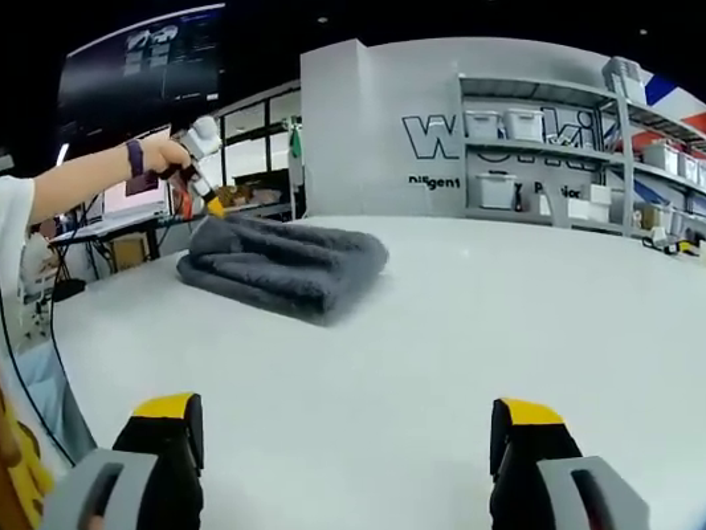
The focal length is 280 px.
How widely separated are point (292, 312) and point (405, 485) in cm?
23.6

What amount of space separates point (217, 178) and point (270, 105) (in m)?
1.573

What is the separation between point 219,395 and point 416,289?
0.890ft

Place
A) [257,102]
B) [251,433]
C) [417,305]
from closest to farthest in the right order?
[251,433] → [417,305] → [257,102]

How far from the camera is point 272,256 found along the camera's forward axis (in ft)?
1.322

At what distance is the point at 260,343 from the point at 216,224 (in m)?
0.280

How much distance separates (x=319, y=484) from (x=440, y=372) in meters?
0.122

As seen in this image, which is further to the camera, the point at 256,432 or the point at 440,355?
the point at 440,355

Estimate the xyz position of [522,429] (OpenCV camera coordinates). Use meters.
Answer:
(0.055, 0.053, 0.066)

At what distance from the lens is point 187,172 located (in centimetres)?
42.0

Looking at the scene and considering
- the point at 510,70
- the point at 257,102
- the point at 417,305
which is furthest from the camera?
the point at 257,102

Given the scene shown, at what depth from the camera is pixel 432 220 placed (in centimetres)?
100.8

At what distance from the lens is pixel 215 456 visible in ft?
0.391

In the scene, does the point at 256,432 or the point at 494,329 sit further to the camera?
the point at 494,329

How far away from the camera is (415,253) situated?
0.539 metres

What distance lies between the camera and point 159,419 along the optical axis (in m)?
0.065

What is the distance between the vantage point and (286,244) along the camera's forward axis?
1.296 ft

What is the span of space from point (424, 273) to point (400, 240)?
0.876 feet

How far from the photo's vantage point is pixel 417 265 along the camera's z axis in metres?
0.464

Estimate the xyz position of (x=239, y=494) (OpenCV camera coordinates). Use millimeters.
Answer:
(-57, 116, 96)

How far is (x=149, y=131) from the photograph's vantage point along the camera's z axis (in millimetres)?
583

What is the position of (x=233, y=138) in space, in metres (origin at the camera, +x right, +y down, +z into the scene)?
(-1.939, -2.075, 3.933)

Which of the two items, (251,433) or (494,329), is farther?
(494,329)
